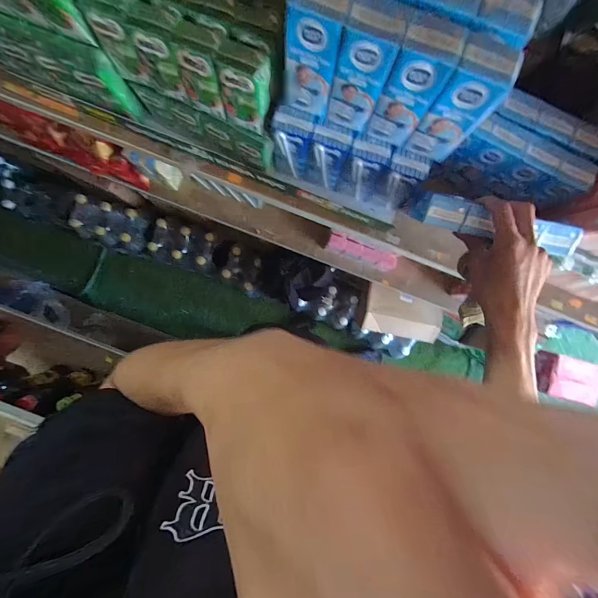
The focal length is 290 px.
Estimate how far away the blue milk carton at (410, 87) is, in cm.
30.2
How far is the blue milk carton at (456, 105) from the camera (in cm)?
30.1
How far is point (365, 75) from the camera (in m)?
0.289
